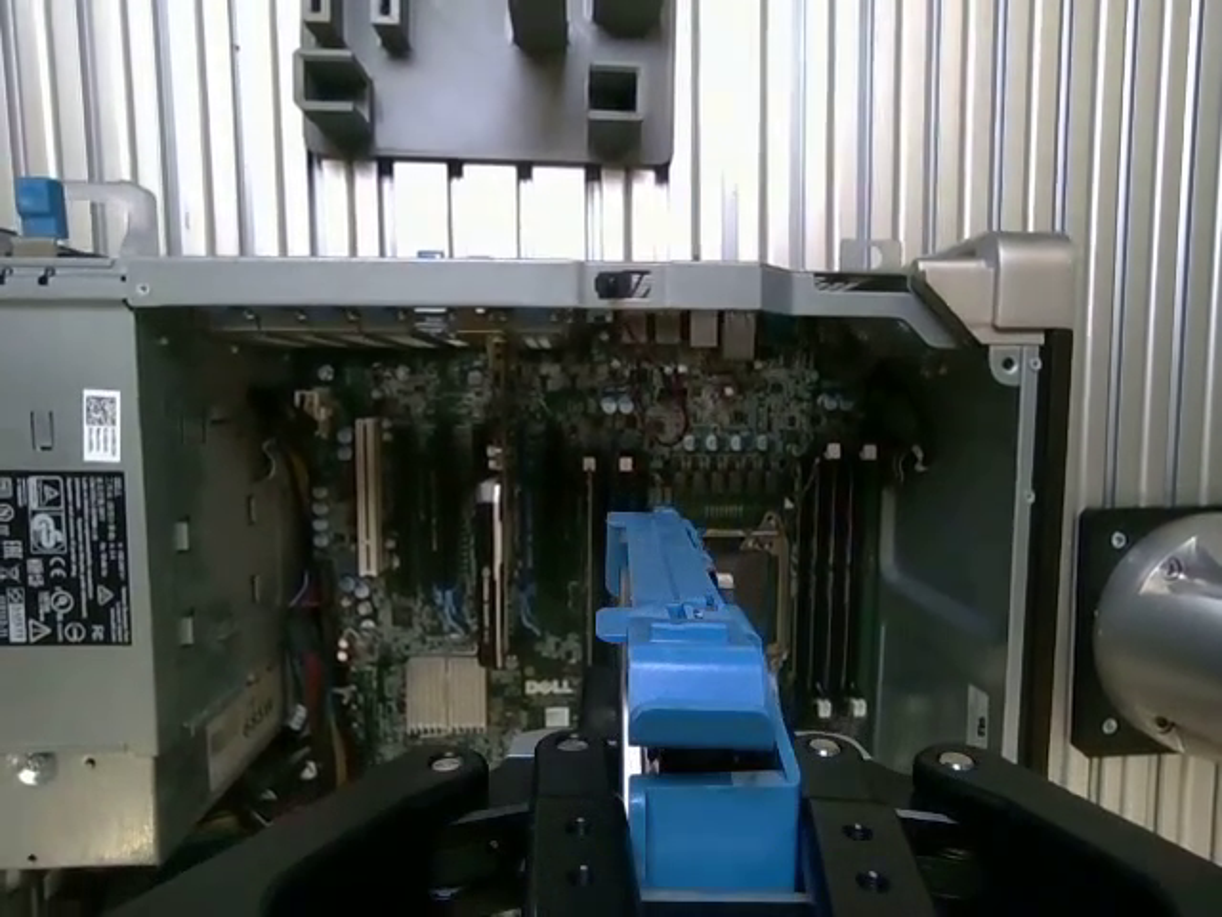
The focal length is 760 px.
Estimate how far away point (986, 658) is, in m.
0.320
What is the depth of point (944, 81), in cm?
44.7
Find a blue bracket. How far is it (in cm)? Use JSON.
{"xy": [715, 830], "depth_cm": 10.1}
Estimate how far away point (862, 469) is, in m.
0.439
